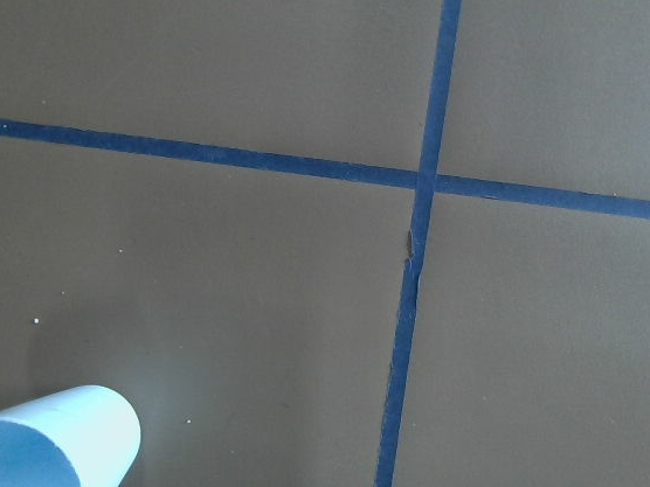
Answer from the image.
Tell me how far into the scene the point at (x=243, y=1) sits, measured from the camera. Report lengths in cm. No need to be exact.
The z-distance from the camera to the point at (x=243, y=1) is 31 cm.
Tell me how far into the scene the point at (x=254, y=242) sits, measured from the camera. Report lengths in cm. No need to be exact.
The z-distance from the camera to the point at (x=254, y=242) is 31 cm.
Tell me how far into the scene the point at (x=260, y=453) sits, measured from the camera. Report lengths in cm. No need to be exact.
The z-distance from the camera to the point at (x=260, y=453) is 32 cm.
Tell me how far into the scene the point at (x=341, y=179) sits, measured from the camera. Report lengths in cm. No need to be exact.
The z-distance from the camera to the point at (x=341, y=179) is 31 cm.
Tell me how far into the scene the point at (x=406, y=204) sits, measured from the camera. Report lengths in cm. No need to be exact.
The z-distance from the camera to the point at (x=406, y=204) is 31 cm.
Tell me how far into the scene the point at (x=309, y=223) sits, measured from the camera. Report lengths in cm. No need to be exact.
The z-distance from the camera to the point at (x=309, y=223) is 31 cm.
